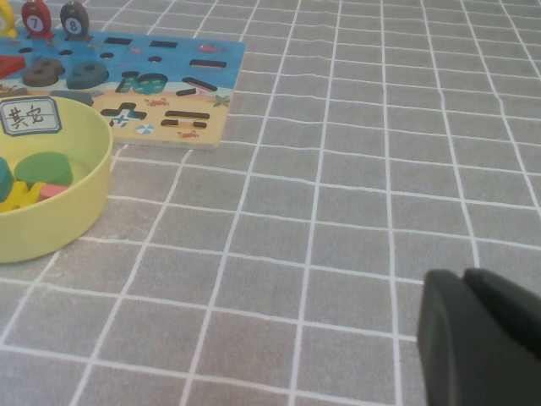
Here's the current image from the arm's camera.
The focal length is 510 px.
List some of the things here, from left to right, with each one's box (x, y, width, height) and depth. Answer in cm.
- yellow bowl: [0, 97, 112, 166]; 27.2 cm
- yellow toy piece: [0, 181, 46, 32]; 31.4 cm
- blue wooden puzzle board: [0, 29, 245, 120]; 43.3 cm
- green toy block: [14, 152, 60, 37]; 33.3 cm
- red toy block: [39, 184, 29, 17]; 30.6 cm

